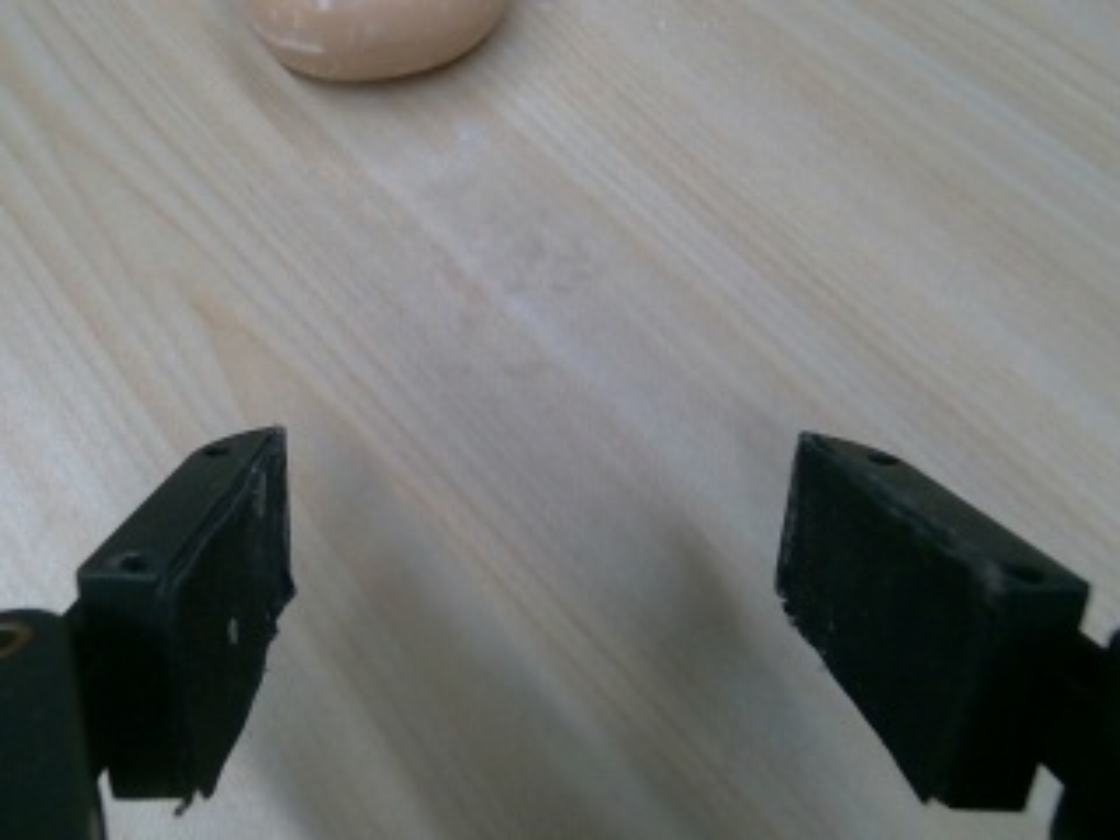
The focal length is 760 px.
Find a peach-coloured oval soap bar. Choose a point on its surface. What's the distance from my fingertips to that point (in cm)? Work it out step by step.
Where the fingertips would meet: pixel (520, 478), depth ≈ 11.2 cm
Peach-coloured oval soap bar: pixel (341, 40), depth ≈ 13.3 cm
Ahead = object depth − fingertip depth = 13.3 − 11.2 = 2.1 cm
Right of the fingertips ≈ -3.0 cm
Down from the fingertips ≈ -7.5 cm
Distance = √(ahead² + right² + down²) = √(2.1² + (-3.0)² + (-7.5)²) = 8.3 cm
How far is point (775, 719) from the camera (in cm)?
11.3
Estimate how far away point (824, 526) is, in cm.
8.8
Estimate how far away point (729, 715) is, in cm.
11.3
